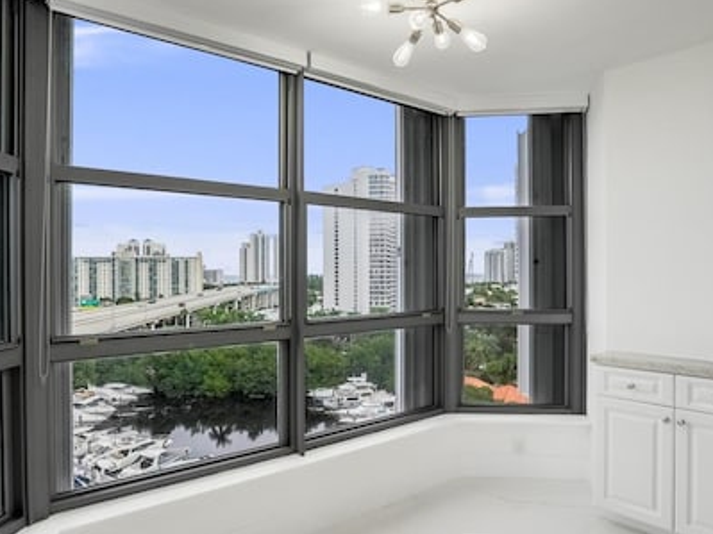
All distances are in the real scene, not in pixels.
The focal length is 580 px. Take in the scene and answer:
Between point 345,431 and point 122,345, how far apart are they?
4.74 ft

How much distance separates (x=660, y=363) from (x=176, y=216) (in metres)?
2.41

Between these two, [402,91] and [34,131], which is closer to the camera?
[34,131]

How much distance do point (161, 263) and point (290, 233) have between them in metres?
0.72

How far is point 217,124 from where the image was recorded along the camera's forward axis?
9.14 feet

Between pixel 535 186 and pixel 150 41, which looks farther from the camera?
pixel 535 186

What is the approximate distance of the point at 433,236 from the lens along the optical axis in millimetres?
3904

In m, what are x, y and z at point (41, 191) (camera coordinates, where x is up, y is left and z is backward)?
(0.28, 1.20, -2.15)

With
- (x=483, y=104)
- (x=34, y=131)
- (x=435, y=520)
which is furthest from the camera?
(x=483, y=104)

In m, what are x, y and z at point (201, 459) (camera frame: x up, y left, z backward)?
(-0.92, 0.74, -2.68)

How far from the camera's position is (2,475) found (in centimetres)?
206

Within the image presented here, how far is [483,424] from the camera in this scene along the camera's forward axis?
377cm

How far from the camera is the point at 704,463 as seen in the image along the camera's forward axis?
2661 mm

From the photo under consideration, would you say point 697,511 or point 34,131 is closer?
point 34,131

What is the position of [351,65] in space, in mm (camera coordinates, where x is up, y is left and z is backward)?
(1112, 35, -3230)

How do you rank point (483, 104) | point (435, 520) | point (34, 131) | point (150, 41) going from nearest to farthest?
1. point (34, 131)
2. point (150, 41)
3. point (435, 520)
4. point (483, 104)

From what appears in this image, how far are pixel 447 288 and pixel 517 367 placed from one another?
73cm

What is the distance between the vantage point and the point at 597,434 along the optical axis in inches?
121

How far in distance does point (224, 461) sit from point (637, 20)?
9.20 feet

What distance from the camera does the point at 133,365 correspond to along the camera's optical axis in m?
2.45

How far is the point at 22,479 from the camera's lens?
2.08 m

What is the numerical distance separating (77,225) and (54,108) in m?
0.47

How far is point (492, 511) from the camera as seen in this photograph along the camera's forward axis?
3.20 m
